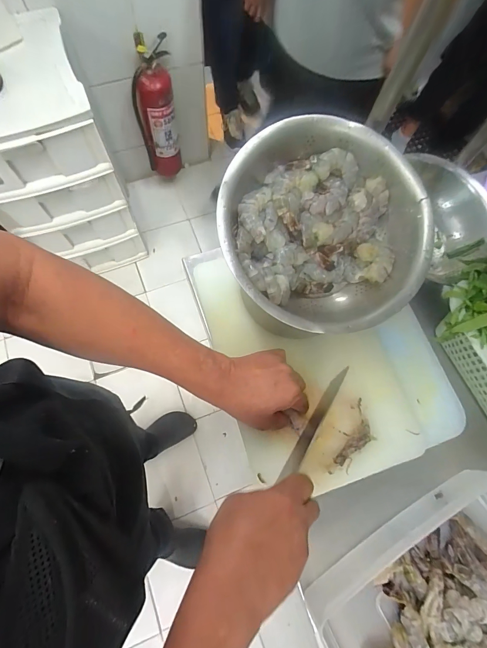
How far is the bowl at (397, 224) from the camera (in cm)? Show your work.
Opposite edges: (325, 115), (325, 334)
Real size ~ 28.0 cm
Size in the image = 334 - 115 = 219 px
Focal length ~ 330 px
Distance from the camera = focal length * real size / size in the image = 330 * 28.0 / 219 = 42.2 cm
